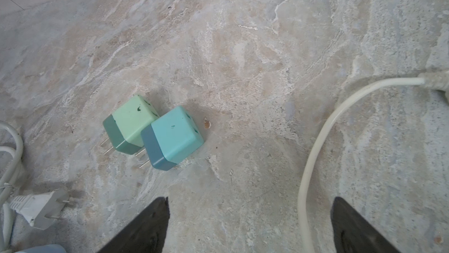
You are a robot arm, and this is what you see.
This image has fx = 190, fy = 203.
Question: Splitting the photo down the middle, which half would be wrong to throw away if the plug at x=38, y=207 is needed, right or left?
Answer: left

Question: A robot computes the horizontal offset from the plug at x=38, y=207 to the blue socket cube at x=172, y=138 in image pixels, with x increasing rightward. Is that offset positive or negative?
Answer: positive

